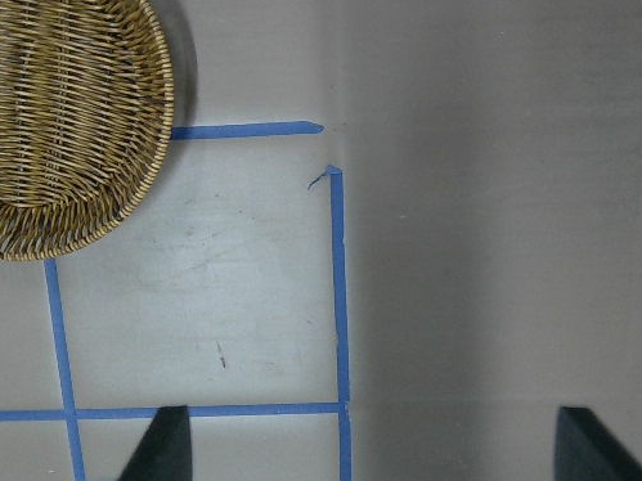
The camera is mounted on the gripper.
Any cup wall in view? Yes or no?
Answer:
No
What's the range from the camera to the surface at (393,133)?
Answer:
18.0 in
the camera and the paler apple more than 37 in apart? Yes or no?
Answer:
Not visible
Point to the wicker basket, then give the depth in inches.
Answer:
(62,88), 17.7 in
